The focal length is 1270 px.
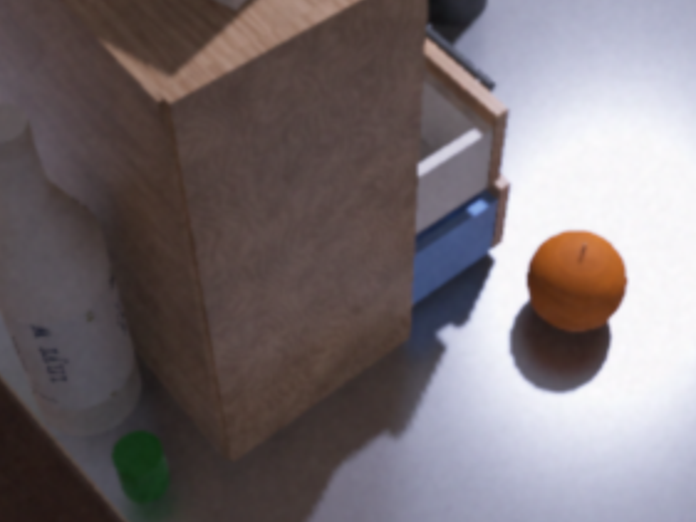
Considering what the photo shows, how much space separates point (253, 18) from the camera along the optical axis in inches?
25.76

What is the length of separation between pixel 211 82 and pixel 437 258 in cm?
37.7

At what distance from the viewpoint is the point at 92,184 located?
81.9 cm

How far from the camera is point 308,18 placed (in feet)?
2.143

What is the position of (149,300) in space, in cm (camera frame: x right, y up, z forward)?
(-13.2, -2.6, 86.1)

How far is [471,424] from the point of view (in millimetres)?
947

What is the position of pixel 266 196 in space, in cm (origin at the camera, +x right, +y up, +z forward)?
(-4.7, 3.7, 72.9)

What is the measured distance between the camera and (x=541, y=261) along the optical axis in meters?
0.956

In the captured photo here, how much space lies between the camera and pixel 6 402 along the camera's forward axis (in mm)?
1753

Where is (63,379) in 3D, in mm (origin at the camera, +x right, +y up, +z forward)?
(-192, -80, 880)

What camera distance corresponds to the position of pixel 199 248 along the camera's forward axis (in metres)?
0.721

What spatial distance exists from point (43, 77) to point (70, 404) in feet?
0.812

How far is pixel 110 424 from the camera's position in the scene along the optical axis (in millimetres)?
944

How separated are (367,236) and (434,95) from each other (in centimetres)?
13.9

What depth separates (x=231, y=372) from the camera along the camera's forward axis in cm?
84.2
